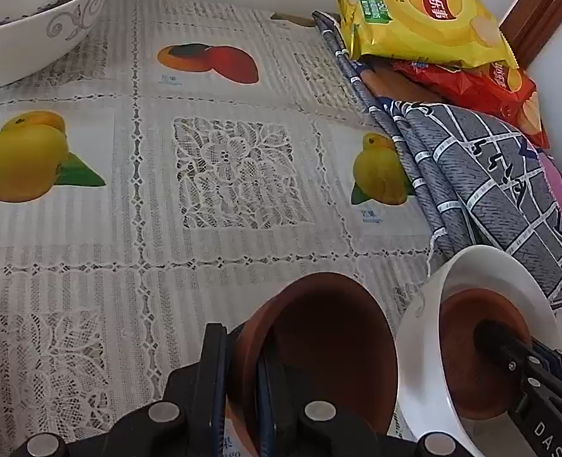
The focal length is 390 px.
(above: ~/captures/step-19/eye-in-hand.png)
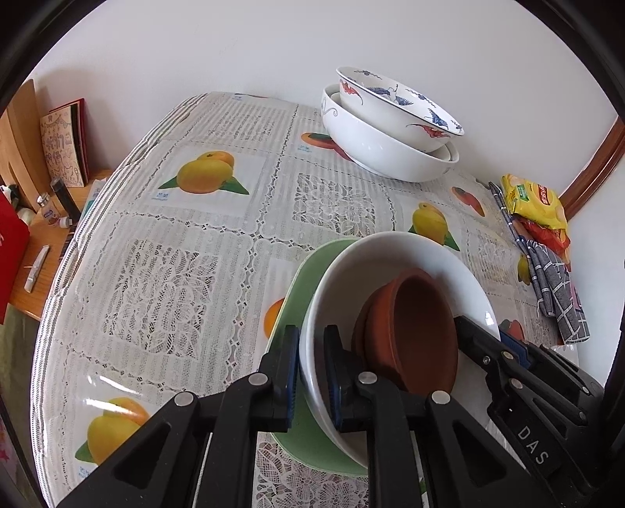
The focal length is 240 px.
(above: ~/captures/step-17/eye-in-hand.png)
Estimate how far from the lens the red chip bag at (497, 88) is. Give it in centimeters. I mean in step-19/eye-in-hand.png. about 36.6 centimeters
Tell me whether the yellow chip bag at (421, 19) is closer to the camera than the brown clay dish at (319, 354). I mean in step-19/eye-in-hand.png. no
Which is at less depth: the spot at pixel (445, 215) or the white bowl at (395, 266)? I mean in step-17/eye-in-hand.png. the white bowl at (395, 266)
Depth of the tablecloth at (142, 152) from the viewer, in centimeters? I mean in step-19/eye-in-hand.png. about 21.8 centimeters
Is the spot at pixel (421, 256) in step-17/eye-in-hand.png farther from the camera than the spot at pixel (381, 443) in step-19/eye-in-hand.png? yes
